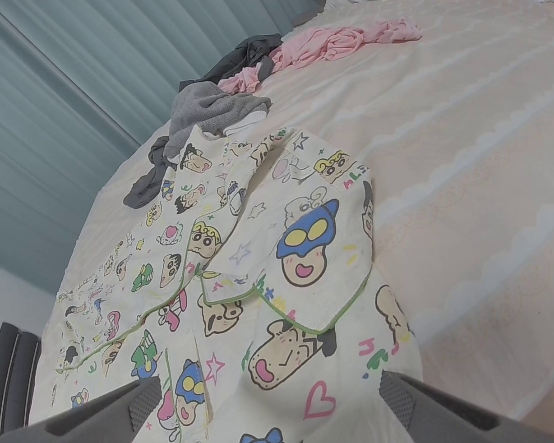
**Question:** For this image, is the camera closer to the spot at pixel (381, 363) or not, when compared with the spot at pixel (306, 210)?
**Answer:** yes

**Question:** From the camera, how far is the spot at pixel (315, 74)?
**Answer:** approx. 0.440 m

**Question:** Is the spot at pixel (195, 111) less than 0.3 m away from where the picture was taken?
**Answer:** no

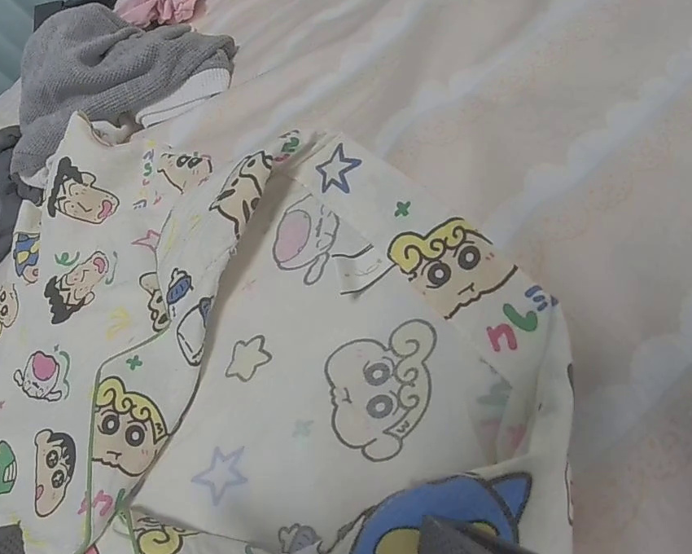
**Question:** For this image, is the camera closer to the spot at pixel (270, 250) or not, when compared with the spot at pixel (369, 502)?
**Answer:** no

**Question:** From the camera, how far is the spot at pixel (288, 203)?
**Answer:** approx. 0.214 m

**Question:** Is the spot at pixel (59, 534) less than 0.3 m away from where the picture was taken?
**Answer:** yes

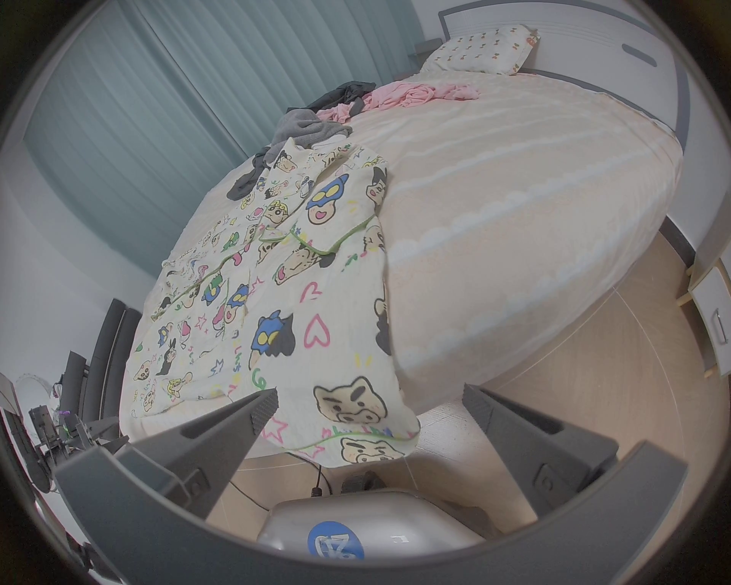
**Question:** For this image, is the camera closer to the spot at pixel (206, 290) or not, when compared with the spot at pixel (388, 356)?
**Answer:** no

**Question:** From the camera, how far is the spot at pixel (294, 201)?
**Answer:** approx. 0.275 m

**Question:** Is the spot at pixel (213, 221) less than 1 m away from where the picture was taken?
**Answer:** yes

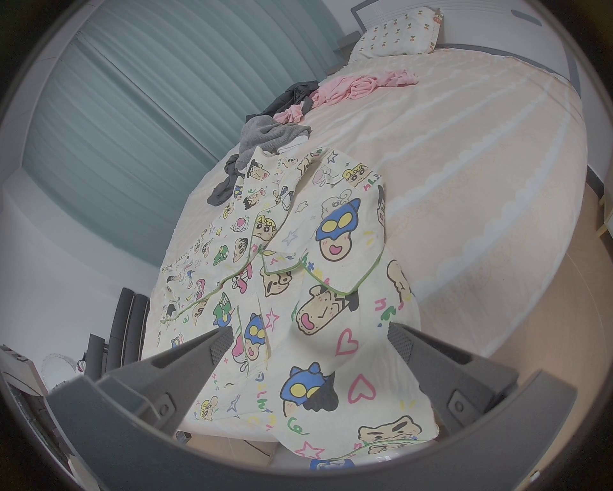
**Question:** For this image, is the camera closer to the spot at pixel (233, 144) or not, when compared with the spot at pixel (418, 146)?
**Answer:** no

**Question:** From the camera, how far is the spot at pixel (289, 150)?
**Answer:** approx. 0.375 m

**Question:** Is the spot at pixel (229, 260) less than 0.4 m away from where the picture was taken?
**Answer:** yes

